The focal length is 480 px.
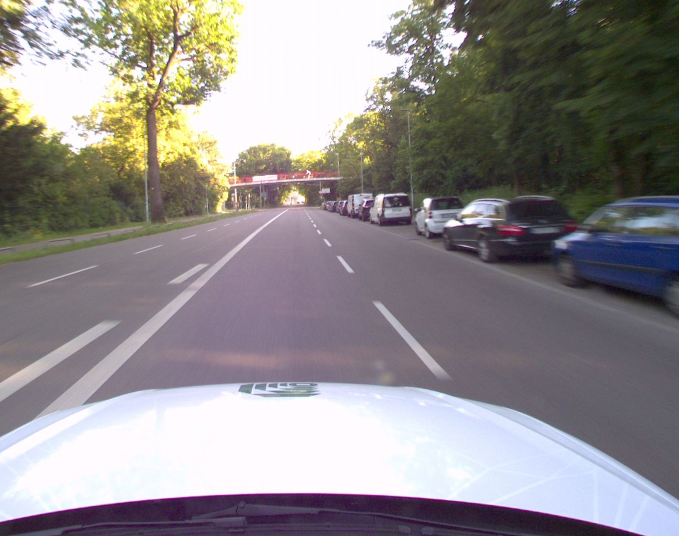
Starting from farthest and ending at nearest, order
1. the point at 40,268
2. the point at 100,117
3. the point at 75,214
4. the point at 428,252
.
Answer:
1. the point at 100,117
2. the point at 75,214
3. the point at 428,252
4. the point at 40,268

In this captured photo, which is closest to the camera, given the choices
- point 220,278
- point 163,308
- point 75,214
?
point 163,308

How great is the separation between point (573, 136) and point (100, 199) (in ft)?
94.3

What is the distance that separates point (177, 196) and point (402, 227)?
31521mm

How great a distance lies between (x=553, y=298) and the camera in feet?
25.9

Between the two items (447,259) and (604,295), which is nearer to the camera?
(604,295)

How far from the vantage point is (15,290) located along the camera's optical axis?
27.0ft

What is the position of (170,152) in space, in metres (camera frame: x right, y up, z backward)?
(-16.61, 10.99, -44.13)

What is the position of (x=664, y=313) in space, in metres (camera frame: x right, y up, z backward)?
(4.02, -0.50, -6.95)

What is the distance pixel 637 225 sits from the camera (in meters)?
7.41

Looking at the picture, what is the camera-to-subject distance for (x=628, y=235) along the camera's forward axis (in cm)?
744

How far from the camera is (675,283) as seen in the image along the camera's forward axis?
677 cm

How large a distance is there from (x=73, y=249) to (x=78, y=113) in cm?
3330

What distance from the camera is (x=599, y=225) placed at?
828cm

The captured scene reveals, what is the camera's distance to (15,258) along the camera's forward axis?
42.8ft

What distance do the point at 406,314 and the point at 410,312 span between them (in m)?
0.12

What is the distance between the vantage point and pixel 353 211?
39.6m

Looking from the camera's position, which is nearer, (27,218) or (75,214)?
(27,218)

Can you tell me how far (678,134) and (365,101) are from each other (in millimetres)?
41847

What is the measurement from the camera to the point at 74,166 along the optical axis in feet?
87.0

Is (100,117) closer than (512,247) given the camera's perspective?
No

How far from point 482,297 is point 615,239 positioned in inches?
80.1

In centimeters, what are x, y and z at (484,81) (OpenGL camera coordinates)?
(480, 629, -1658)
